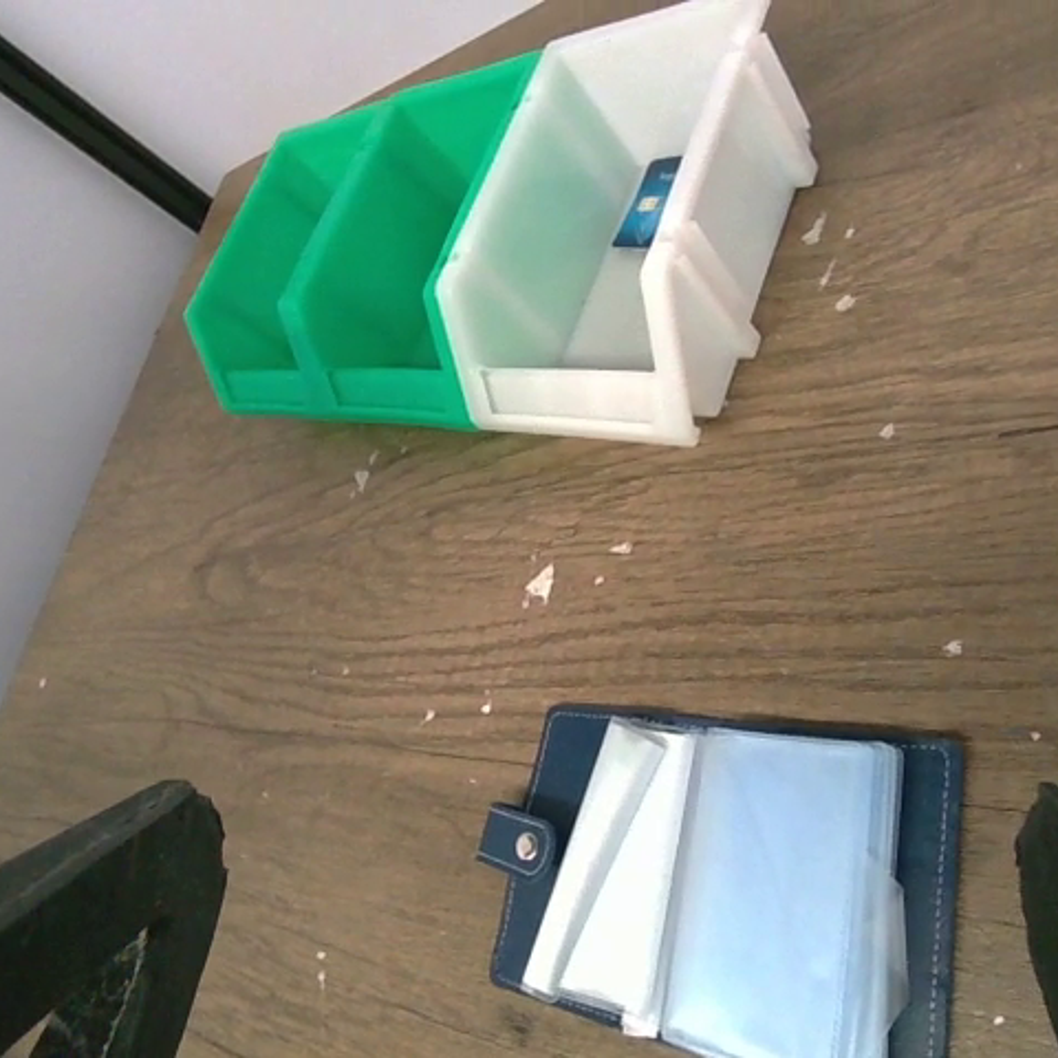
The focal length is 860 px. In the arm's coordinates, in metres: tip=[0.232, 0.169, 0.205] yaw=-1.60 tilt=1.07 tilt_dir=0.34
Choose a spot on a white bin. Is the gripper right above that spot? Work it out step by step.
White bin: pixel (583, 336)
Where the gripper would land: (1004, 948)
Gap right in the picture ≈ -0.135 m
Gap up in the picture ≈ 0.275 m
Picture right, in the arm's axes = (cos(yaw), sin(yaw)) = (cos(-1.60), sin(-1.60)) = (-0.029, -1.000)
Picture up, in the arm's axes = (-sin(yaw), cos(yaw)) = (1.000, -0.029)
Move = gap right × picture right + gap up × picture up = -0.135 × (-0.029, -1.000) + 0.275 × (1.000, -0.029) = (0.279, 0.127) m
Target = tip + move = (0.232, 0.169) + (0.279, 0.127) = (0.511, 0.296) m
Length of the move = √(0.279² + 0.127²) = 0.307 m
Lined up (within 0.02 m)? 0.307 ≥ 0.02, so no
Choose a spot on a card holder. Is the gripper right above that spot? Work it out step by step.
Card holder: pixel (922, 847)
Where the gripper would land: (1004, 948)
Gap right in the picture ≈ -0.016 m
Gap up in the picture ≈ 0.027 m
Picture right, in the arm's axes = (cos(yaw), sin(yaw)) = (cos(-1.60), sin(-1.60)) = (-0.029, -1.000)
Picture up, in the arm's axes = (-sin(yaw), cos(yaw)) = (1.000, -0.029)
Move = gap right × picture right + gap up × picture up = -0.016 × (-0.029, -1.000) + 0.027 × (1.000, -0.029) = (0.027, 0.015) m
Target = tip + move = (0.232, 0.169) + (0.027, 0.015) = (0.259, 0.184) m
Length of the move = √(0.027² + 0.015²) = 0.031 m
Lined up (within 0.02 m)? 0.031 ≥ 0.02, so no
